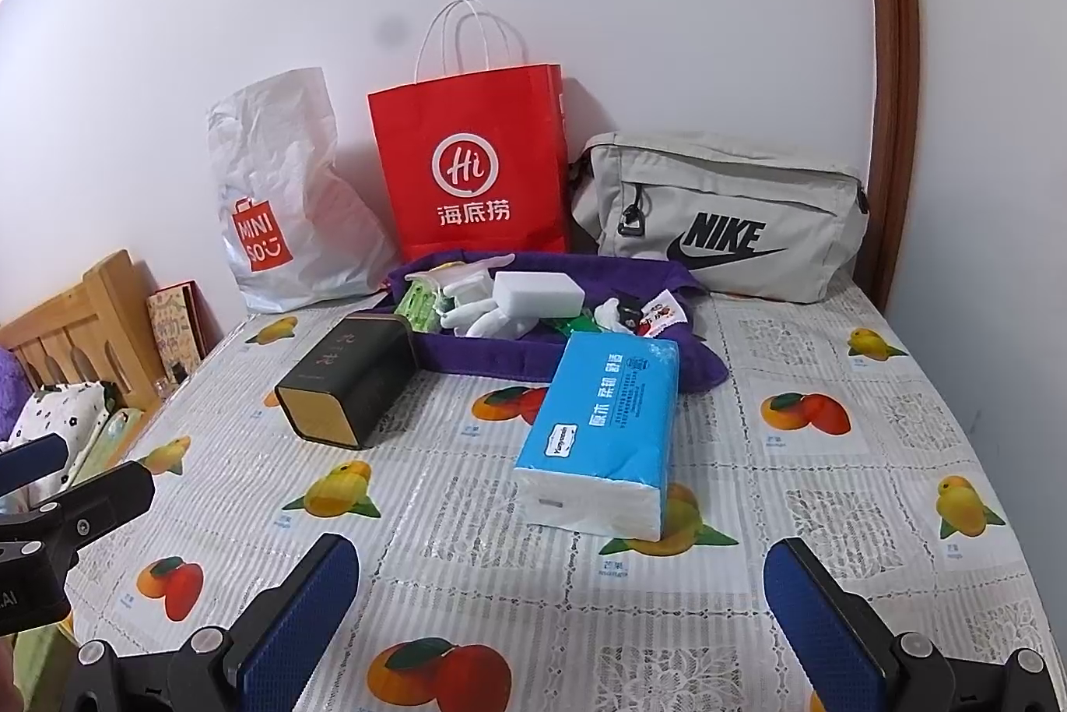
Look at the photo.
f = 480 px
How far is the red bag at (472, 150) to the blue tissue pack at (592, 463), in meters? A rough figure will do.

0.44m.

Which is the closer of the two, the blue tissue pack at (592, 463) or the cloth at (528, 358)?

The blue tissue pack.

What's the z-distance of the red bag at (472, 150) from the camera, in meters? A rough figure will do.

0.52m.

